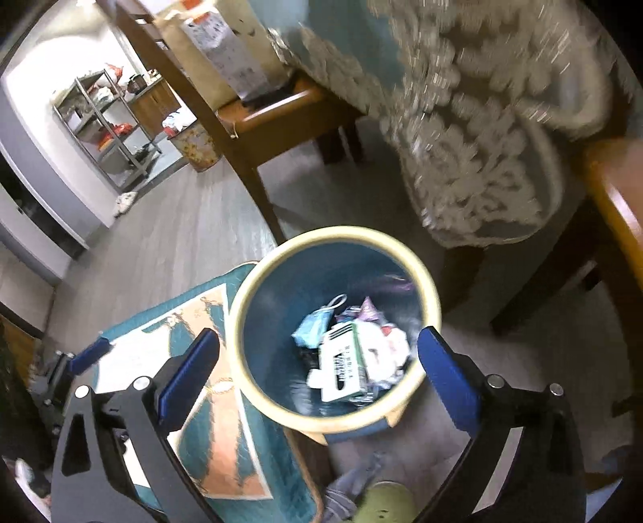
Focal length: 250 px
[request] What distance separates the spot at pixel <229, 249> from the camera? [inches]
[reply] 31.4 inches
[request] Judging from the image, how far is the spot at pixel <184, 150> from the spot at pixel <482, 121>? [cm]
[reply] 141.7 centimetres
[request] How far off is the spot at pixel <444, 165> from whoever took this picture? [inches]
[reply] 6.8 inches
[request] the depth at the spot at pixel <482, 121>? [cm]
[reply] 11.6 centimetres
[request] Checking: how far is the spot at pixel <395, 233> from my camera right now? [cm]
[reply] 63.2 centimetres
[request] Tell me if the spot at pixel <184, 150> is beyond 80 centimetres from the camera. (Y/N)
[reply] Y
